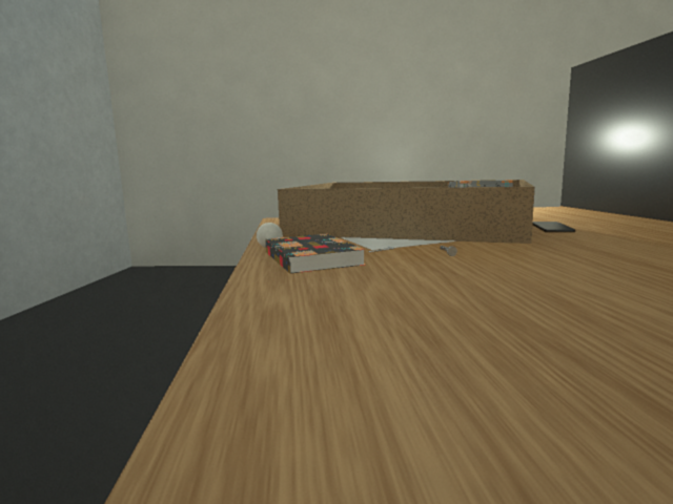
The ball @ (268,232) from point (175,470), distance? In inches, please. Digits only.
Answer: 26.6
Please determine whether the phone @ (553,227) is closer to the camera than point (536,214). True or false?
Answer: true
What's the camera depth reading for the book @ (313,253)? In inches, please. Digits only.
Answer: 28.4
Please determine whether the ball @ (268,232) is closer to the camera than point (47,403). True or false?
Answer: true
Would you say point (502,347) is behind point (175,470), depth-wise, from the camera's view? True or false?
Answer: true
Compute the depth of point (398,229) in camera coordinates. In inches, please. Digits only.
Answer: 39.2
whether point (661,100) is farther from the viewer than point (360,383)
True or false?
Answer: true
